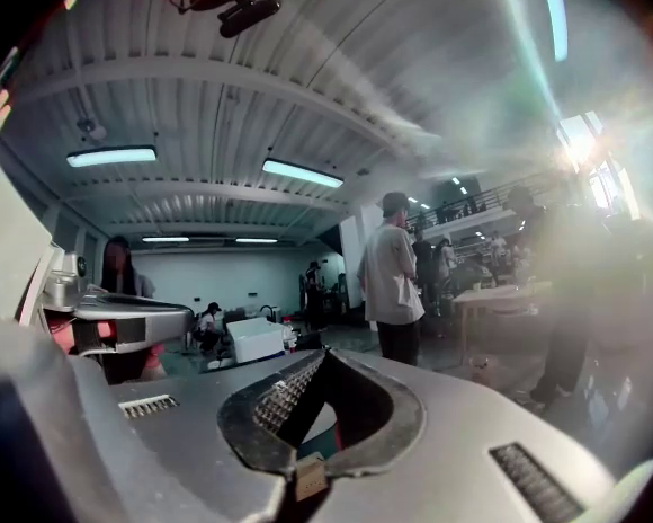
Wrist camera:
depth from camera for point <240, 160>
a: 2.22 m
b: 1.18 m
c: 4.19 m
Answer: a
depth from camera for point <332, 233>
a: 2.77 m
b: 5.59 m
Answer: b
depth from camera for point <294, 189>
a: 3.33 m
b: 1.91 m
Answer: a
